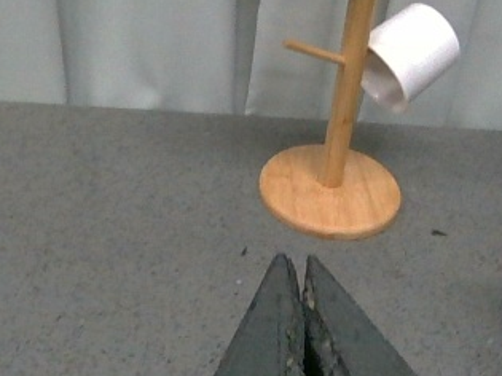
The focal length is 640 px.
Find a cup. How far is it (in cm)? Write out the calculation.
Pixel: (411, 47)
Edges: (366, 92), (444, 17)
Apparent size = √((444 - 366)² + (92 - 17)²) = 108 px
Physical size ≈ 9.3 cm
Depth = focal length × physical size / apparent size = 640 × 9.3 / 108 = 55.1 cm
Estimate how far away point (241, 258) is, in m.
0.510
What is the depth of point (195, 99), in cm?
69.4
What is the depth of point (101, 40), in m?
0.663
